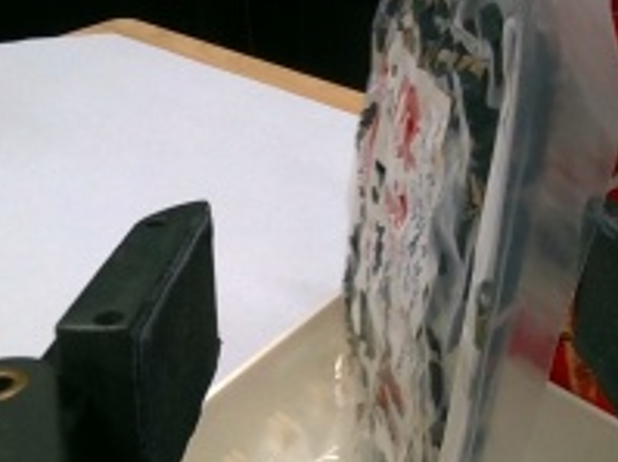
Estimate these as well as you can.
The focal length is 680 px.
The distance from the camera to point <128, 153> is 20.2 inches.
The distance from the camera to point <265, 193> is 18.4 inches.
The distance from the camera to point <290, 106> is 22.7 inches.
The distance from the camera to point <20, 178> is 19.1 inches.
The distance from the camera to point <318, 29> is 69.9 inches.
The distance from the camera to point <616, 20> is 7.4 inches.
